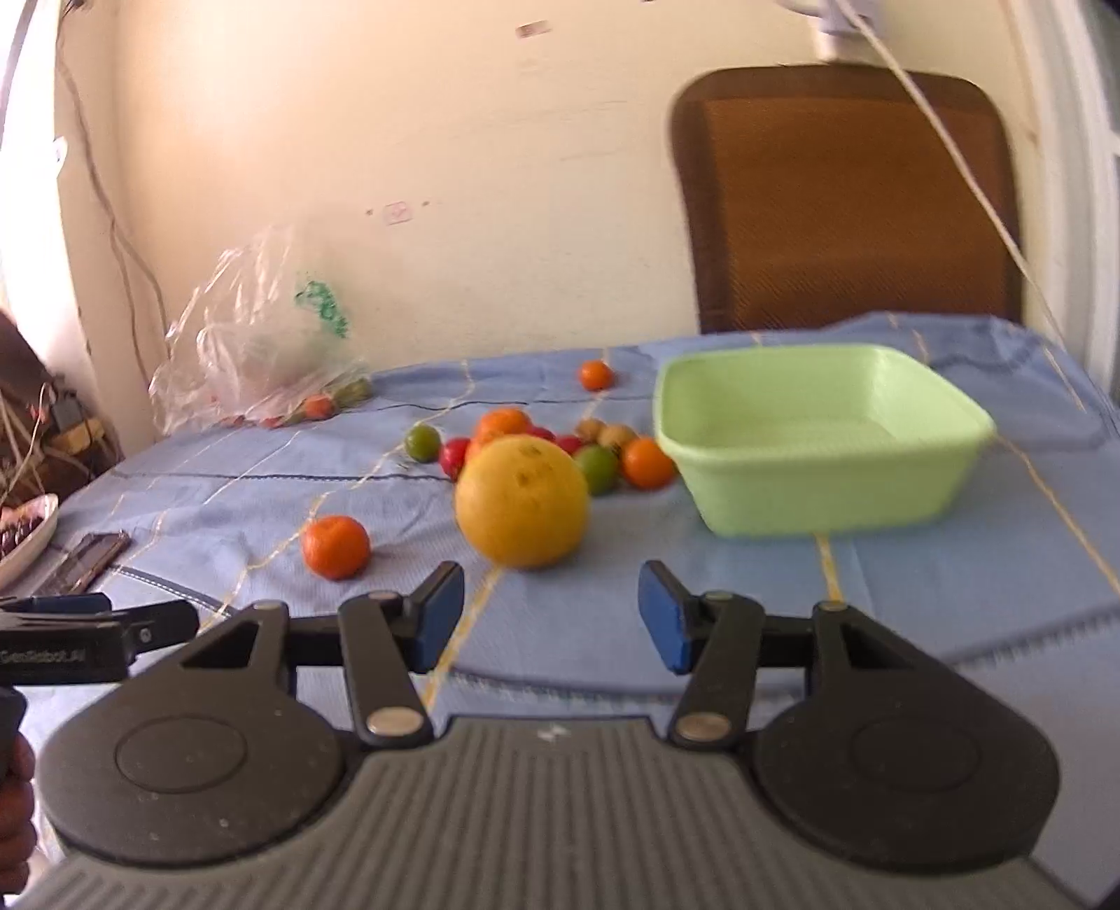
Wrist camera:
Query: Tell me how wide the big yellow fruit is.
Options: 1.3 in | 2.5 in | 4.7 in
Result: 2.5 in
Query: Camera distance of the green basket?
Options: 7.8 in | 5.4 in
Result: 7.8 in
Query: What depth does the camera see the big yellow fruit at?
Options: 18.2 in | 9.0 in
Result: 9.0 in
